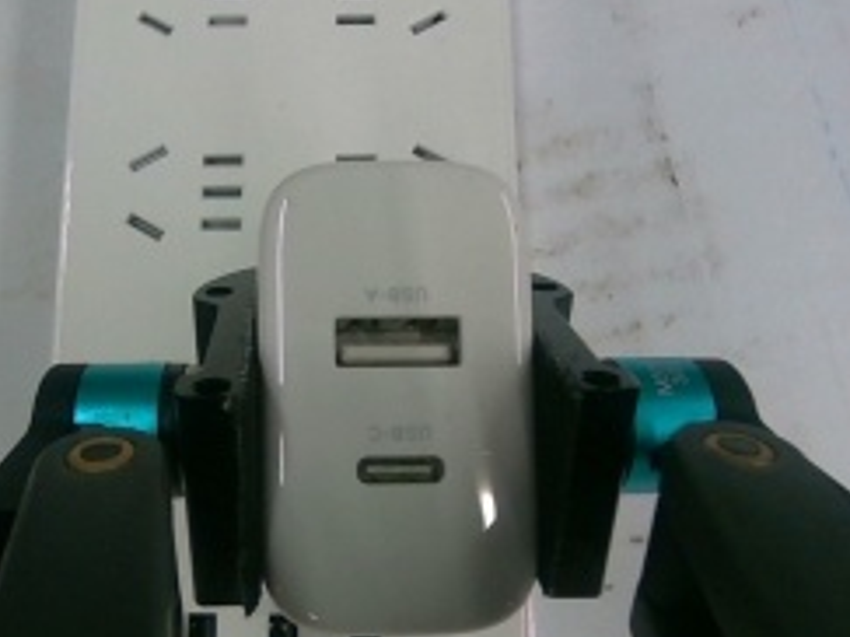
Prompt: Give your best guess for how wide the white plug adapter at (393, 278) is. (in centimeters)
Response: 3.2 centimeters

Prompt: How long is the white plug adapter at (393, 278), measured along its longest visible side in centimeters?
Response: 5.7 centimeters

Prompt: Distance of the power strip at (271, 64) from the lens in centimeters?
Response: 14.8 centimeters

